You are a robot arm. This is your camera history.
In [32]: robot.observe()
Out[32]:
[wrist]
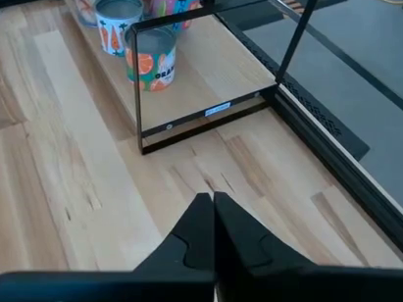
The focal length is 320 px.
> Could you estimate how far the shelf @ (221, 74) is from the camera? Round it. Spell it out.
seventeen inches
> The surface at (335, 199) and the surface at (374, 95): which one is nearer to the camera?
the surface at (335, 199)
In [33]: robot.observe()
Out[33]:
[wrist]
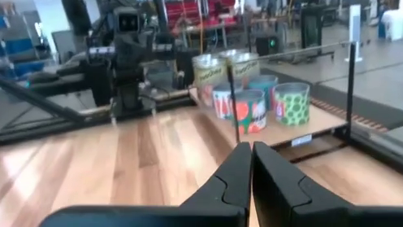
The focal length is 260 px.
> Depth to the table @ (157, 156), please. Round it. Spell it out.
twenty inches
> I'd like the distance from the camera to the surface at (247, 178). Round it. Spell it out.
three inches
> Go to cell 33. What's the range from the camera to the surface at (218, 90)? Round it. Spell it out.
twenty inches
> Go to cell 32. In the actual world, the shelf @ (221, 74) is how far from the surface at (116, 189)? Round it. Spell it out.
eight inches
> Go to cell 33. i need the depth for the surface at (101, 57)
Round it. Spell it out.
twenty-two inches
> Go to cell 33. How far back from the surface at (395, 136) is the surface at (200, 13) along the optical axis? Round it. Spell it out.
one hundred six inches
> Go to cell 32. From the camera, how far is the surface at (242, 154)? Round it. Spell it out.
sixteen inches
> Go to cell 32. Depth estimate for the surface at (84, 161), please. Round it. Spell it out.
fifteen inches
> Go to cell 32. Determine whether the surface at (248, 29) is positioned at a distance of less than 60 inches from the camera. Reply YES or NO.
NO
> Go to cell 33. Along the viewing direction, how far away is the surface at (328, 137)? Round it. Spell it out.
eighteen inches
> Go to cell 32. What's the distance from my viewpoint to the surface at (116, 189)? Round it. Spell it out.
fourteen inches
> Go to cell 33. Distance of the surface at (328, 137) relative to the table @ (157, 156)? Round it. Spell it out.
twelve inches
